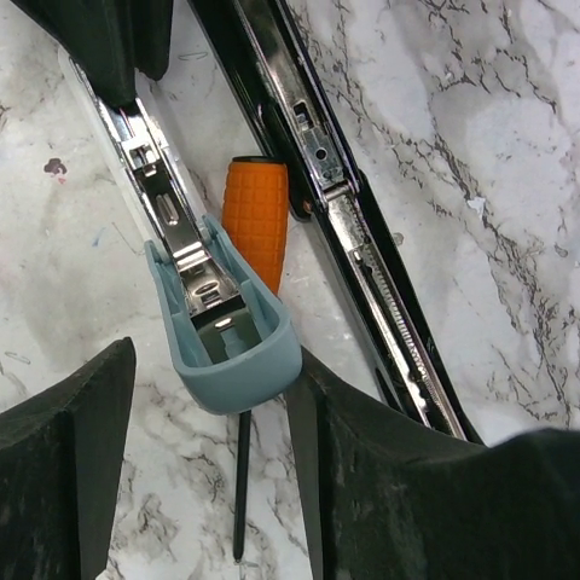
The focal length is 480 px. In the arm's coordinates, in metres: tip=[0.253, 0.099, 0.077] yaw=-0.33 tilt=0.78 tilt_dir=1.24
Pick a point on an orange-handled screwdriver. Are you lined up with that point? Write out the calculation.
Orange-handled screwdriver: at (255, 210)
Spot straight below the gripper: (207, 355)
Error right in the picture: about 0.017 m
Error up in the picture: about 0.048 m
Picture right, in the arm's axes = (cos(yaw), sin(yaw)) = (cos(-0.33), sin(-0.33)) = (0.946, -0.324)
Picture up, in the arm's axes = (-sin(yaw), cos(yaw)) = (0.324, 0.946)
Move = error right * picture right + error up * picture up = 0.017 * (0.946, -0.324) + 0.048 * (0.324, 0.946) = (0.032, 0.040) m
Target = tip + move = (0.253, 0.099) + (0.032, 0.040) = (0.285, 0.139) m
Distance to move = sqrt(0.032^2 + 0.040^2) = 0.051 m
Lined up (within 0.02 m)? 0.051 >= 0.02, so no
